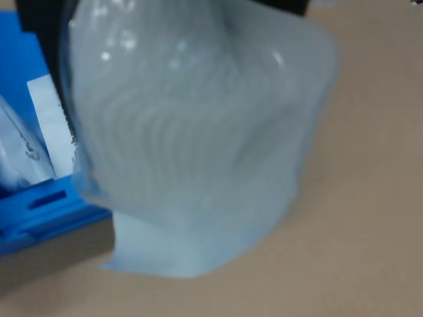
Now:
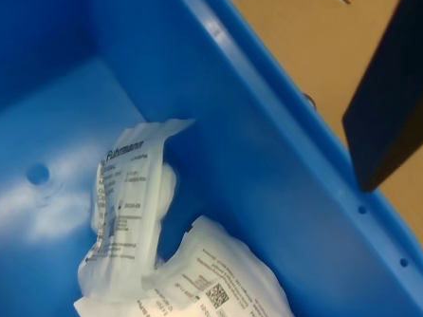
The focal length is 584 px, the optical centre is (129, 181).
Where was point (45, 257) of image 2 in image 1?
[26, 62]
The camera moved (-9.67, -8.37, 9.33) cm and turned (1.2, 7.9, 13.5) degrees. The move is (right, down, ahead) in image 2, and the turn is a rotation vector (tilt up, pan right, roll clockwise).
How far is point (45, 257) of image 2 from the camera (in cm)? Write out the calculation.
Same point in image 1: (26, 62)
Lens distortion: small
With the camera's turn undone = (26, 62) rotated by (-1.2, -7.9, -13.5) degrees = (-83, 108)
Disparity in y = 108 - 257 = -149 px
Pixels from centre = 108 - 181 = -73 px
Depth = (focal length * move down - pixels from centre * move ahead) / disparity = (584 * (-8.37) - (-73) * 9.33) / (-149) = (-4888.08 - (-681.09)) / (-149) = -4206.99 / (-149) = 28.2 cm
